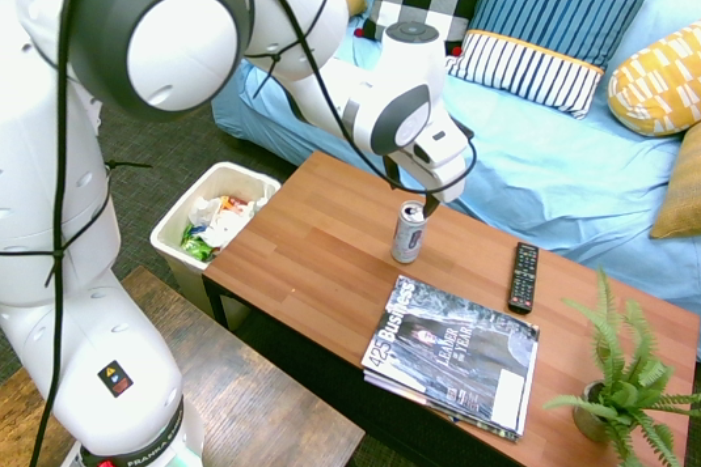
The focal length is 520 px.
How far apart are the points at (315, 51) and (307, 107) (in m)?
0.240
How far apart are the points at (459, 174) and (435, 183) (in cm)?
4.0
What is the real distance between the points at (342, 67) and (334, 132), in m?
0.086
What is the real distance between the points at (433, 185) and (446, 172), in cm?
5.2
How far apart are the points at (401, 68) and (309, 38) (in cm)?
23.2
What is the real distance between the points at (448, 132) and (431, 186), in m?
0.094
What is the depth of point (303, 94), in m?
0.682
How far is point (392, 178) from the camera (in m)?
0.917
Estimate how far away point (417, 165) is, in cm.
79.7
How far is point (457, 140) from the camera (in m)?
0.730
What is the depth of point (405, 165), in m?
0.831
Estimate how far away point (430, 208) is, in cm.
85.5
